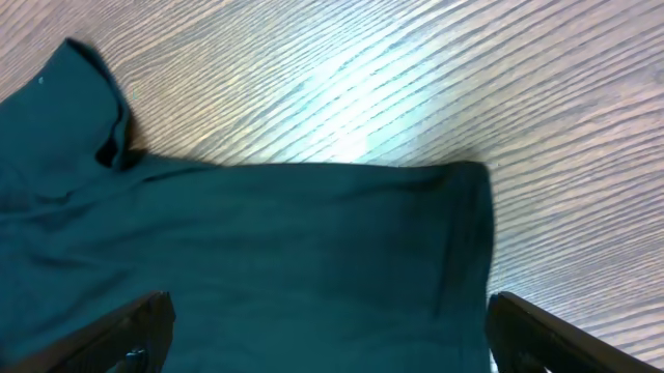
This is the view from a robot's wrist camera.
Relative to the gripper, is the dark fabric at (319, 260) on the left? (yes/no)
yes
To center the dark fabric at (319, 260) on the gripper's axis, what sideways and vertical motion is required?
10 mm to the left and 119 mm down
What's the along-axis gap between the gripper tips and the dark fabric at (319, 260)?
~180 mm
